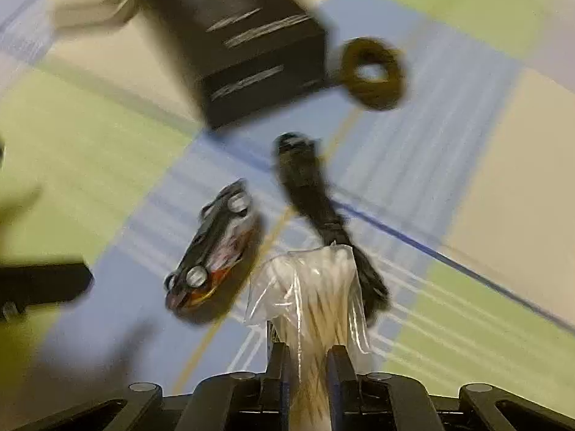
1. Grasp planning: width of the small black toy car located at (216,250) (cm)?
About 2.1cm.
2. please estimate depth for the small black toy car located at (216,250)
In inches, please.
About 7.2in.
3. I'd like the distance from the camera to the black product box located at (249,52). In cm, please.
About 20.7cm.
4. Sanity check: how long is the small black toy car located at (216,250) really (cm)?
About 5.9cm.
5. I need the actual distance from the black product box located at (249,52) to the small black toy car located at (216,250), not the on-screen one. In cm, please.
About 10.0cm.
